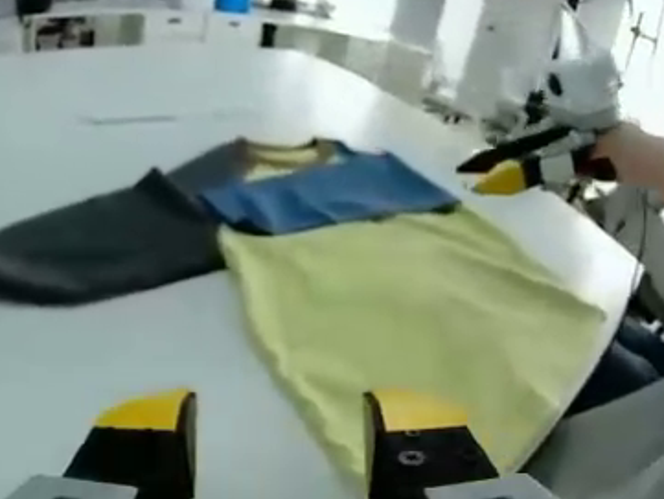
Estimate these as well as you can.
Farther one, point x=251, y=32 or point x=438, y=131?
It would be point x=251, y=32.

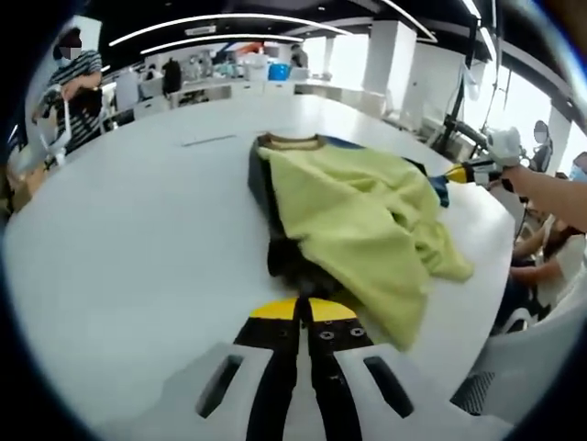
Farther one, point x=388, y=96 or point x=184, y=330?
It would be point x=388, y=96.

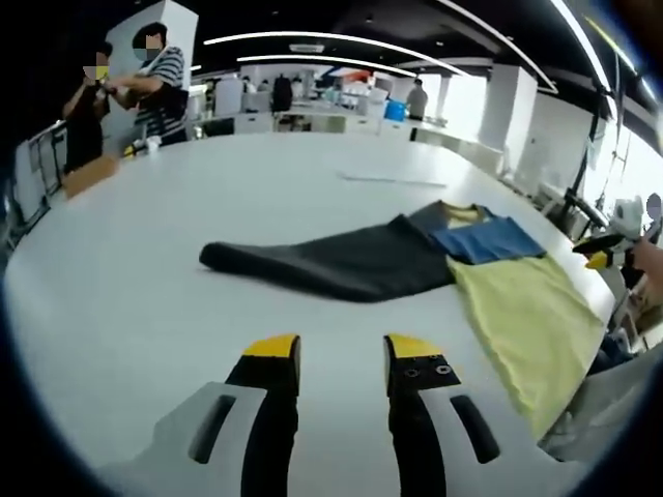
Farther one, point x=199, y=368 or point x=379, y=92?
It would be point x=379, y=92.

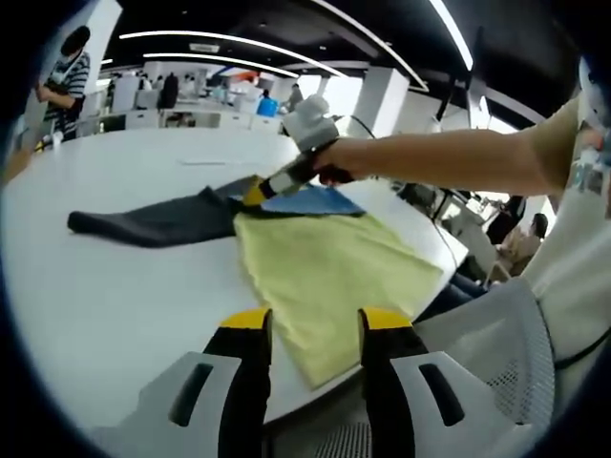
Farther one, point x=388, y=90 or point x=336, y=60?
It would be point x=336, y=60.

